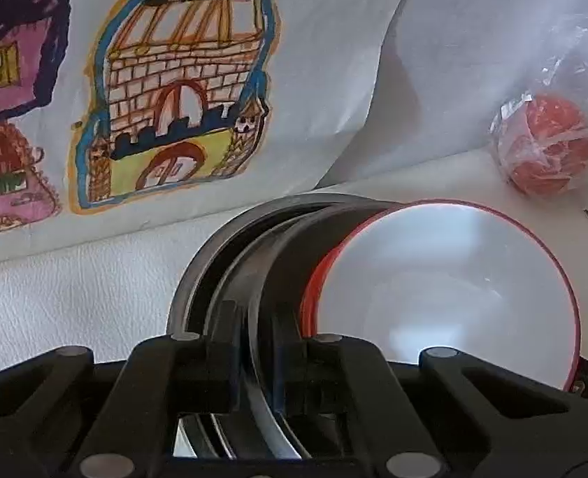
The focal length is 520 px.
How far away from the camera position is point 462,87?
29.8 centimetres

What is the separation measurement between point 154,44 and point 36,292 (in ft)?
0.345

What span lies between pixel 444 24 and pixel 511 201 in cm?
14.3

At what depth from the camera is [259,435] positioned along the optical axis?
136 millimetres

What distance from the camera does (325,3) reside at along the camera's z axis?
188mm

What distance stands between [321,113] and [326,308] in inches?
4.14

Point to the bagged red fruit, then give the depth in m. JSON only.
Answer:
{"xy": [545, 146], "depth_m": 0.310}

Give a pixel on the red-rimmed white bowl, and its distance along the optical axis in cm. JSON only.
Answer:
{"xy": [450, 283], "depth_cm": 17.8}

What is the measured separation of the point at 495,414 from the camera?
7.4 cm

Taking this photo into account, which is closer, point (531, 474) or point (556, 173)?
point (531, 474)

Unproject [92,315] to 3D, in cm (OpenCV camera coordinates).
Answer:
(-7.7, 3.0, 19.0)

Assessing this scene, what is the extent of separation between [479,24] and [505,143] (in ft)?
0.330

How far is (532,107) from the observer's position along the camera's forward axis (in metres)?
0.316

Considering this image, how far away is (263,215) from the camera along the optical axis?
0.669 feet

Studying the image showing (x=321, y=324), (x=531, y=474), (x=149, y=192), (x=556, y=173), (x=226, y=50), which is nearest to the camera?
(x=531, y=474)

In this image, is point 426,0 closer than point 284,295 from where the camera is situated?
No

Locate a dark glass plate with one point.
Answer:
[275, 269]

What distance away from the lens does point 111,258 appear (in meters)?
0.208

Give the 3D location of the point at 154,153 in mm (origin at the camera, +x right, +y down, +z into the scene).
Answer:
(-53, -32, 192)

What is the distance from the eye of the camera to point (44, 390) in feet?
0.253
